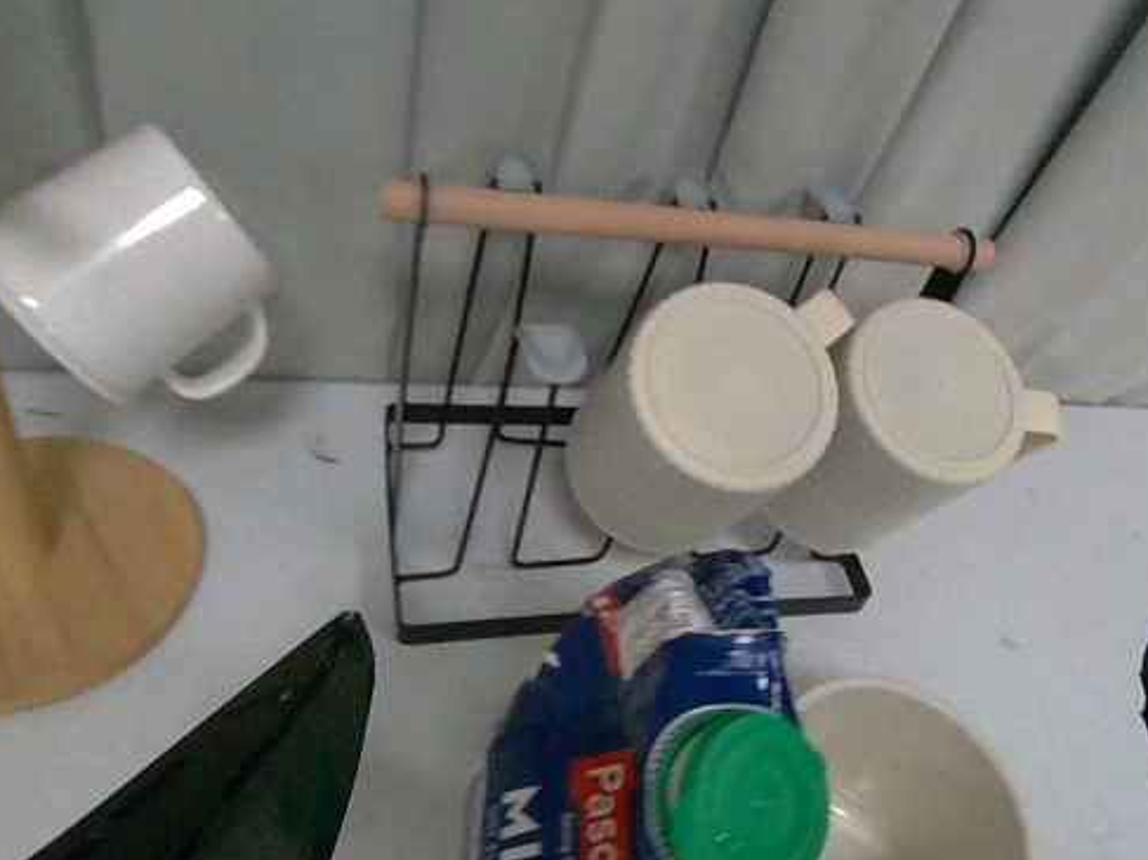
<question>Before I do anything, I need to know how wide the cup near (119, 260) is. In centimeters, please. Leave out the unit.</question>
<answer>6.4</answer>
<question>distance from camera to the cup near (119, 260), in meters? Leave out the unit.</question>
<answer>0.280</answer>
